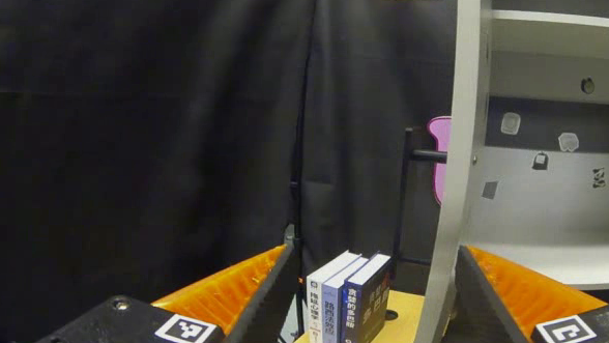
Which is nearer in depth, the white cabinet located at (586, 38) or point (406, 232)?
white cabinet located at (586, 38)

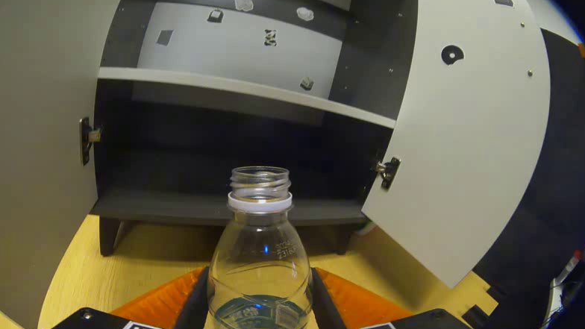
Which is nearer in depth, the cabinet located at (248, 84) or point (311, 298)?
point (311, 298)

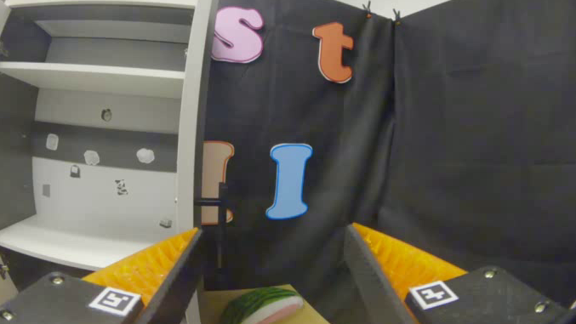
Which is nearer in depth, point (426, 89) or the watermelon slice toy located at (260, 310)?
watermelon slice toy located at (260, 310)

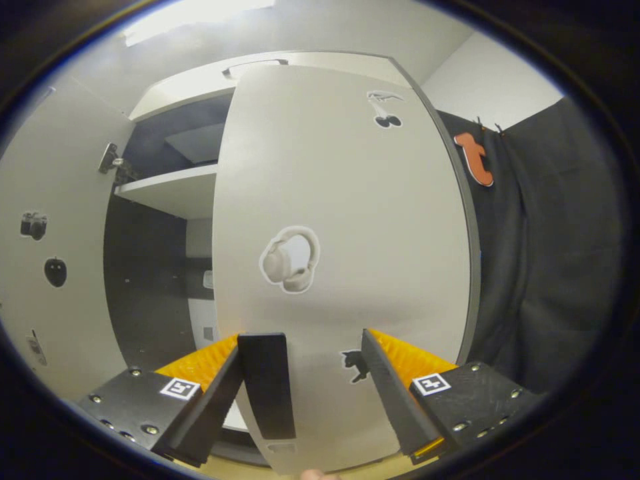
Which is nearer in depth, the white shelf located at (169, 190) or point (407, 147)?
point (407, 147)

